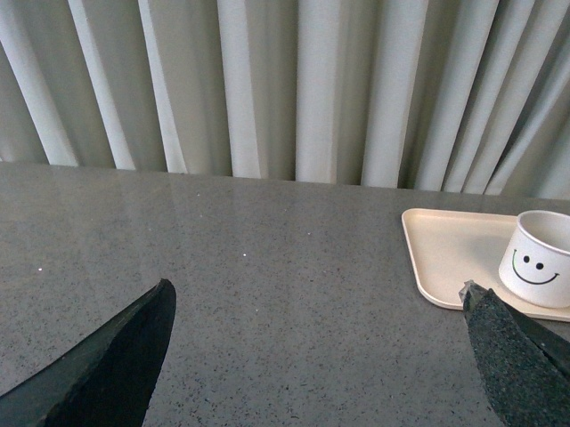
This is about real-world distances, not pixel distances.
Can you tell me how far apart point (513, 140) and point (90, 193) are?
77.8 centimetres

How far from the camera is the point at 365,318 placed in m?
0.404

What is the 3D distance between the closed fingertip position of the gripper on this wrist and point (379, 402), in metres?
0.273

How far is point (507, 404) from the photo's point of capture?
0.269ft

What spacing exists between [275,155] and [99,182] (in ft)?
1.165

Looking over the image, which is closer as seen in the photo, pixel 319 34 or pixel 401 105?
pixel 319 34

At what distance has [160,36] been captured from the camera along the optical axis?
562 mm

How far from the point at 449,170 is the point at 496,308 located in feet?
2.121

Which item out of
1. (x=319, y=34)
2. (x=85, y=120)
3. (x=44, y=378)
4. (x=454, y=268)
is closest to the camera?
(x=44, y=378)

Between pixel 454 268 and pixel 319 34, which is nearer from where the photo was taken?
pixel 454 268

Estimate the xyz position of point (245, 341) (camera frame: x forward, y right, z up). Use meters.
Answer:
(0.375, -0.041, -0.129)

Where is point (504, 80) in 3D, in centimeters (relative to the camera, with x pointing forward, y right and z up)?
(55.6, 34.7, 21.9)

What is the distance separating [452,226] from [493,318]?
21.08 inches

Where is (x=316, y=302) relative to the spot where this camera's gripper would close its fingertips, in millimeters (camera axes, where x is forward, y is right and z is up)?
(325, 30, -78)

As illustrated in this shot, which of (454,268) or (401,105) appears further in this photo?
(401,105)

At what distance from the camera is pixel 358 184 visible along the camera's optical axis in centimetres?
73.6

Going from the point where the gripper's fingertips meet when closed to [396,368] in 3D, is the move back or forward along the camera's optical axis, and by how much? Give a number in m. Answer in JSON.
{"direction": "forward", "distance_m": 0.248}

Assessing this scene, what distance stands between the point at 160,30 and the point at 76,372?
61.3 cm

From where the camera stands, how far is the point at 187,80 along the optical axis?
62.9 centimetres

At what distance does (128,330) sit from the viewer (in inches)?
3.00

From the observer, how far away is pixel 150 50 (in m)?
0.575

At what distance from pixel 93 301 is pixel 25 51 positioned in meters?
0.496

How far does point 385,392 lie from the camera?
12.90 inches

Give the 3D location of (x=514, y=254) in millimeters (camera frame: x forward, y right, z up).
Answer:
(428, 279, -44)

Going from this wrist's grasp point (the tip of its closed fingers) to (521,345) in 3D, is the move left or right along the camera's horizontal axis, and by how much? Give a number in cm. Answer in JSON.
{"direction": "right", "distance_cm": 4.3}

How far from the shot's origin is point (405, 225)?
57.3cm

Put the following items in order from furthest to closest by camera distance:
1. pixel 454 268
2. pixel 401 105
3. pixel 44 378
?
pixel 401 105, pixel 454 268, pixel 44 378
